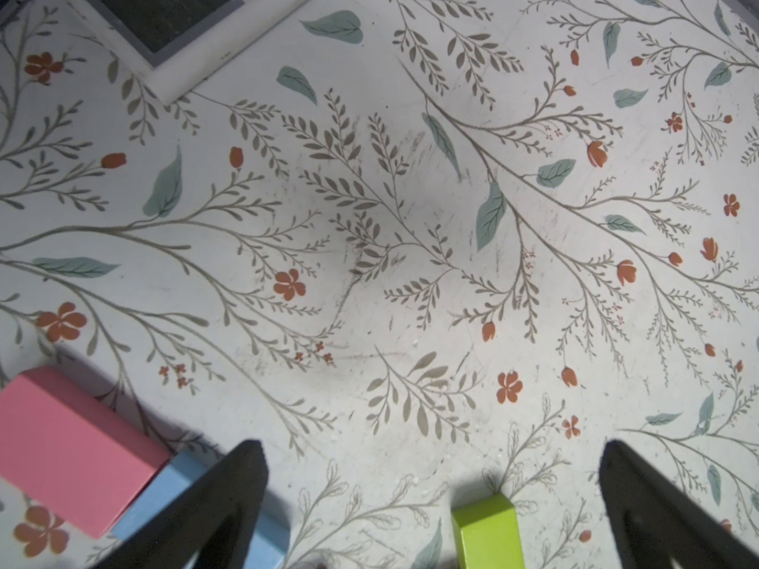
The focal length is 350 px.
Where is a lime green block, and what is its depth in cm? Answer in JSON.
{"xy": [485, 523], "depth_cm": 17.0}
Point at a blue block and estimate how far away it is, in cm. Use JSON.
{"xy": [269, 545], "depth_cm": 14.6}
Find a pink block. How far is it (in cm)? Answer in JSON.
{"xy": [45, 434], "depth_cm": 13.1}
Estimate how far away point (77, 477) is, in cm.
13.2
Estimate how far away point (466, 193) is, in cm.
20.3
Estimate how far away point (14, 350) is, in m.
0.143
